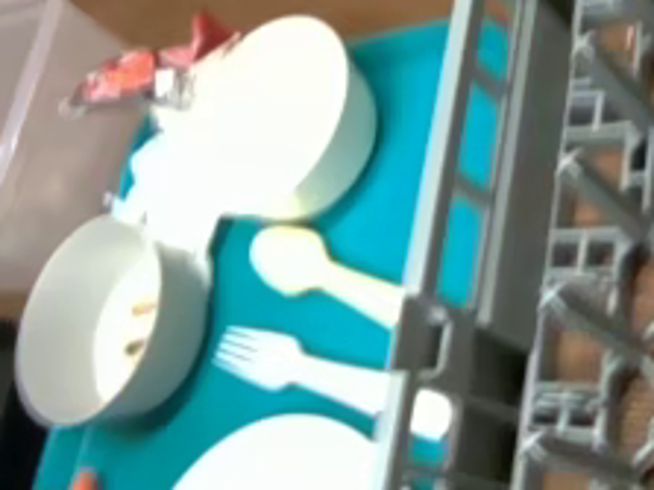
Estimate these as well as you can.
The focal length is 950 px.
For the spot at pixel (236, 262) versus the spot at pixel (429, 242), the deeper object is the spot at pixel (236, 262).
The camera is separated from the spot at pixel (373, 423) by 0.48 m.
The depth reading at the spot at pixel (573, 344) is 0.41 m.
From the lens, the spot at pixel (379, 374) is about 0.48 m away.
